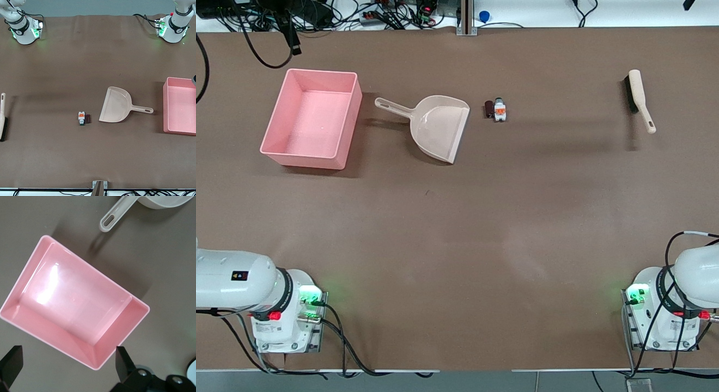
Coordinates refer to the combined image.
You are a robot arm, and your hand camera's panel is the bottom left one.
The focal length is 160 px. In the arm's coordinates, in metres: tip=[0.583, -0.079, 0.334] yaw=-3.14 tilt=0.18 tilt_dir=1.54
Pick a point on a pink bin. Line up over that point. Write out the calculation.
Pink bin: at (69, 298)
Going straight down, the gripper lands at: (76, 287)
Offset right in the image ≈ -0.021 m
Offset up in the image ≈ -0.036 m
Image right, in the arm's axes = (cos(yaw), sin(yaw)) = (cos(-3.14), sin(-3.14)) = (-1.000, -0.002)
Image up, in the arm's axes = (-sin(yaw), cos(yaw)) = (0.002, -1.000)
Move = offset right * image right + offset up * image up = -0.021 * (-1.000, -0.002) + (-0.036) * (0.002, -1.000) = (0.021, 0.036) m
Goal = tip + move = (0.583, -0.079) + (0.021, 0.036) = (0.604, -0.043) m
Distance to move = sqrt(0.021^2 + 0.036^2) = 0.042 m
Lined up to begin with (within 0.02 m)? 0.042 >= 0.02, so no
